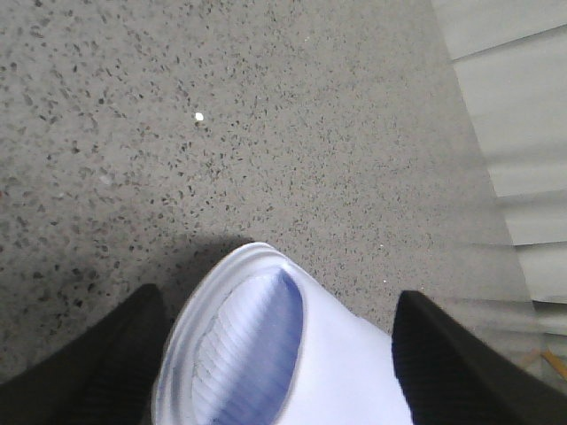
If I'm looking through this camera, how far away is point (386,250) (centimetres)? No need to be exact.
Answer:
Approximately 35 centimetres.
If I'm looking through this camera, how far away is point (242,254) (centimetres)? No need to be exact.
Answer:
Approximately 18 centimetres.
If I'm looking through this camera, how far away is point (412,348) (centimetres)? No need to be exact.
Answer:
Approximately 10 centimetres.
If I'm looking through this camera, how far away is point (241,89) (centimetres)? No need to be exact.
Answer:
Approximately 23 centimetres.
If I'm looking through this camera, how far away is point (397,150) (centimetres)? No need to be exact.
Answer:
Approximately 38 centimetres.
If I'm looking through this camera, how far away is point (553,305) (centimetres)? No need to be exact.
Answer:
Approximately 87 centimetres.
